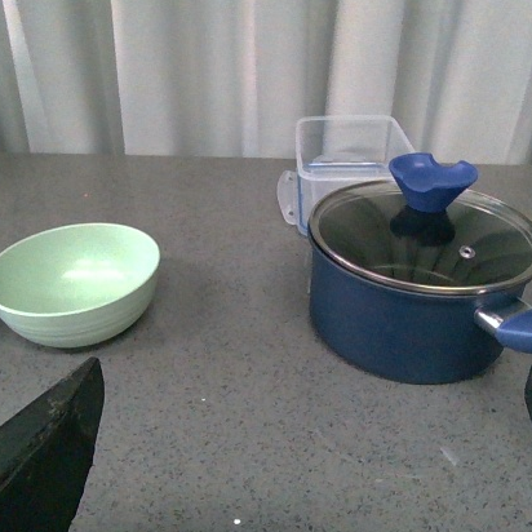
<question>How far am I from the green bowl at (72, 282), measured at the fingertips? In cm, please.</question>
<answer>40.0cm</answer>
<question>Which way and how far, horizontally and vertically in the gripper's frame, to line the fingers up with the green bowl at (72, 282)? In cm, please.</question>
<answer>17.9cm left, then 18.0cm down</answer>
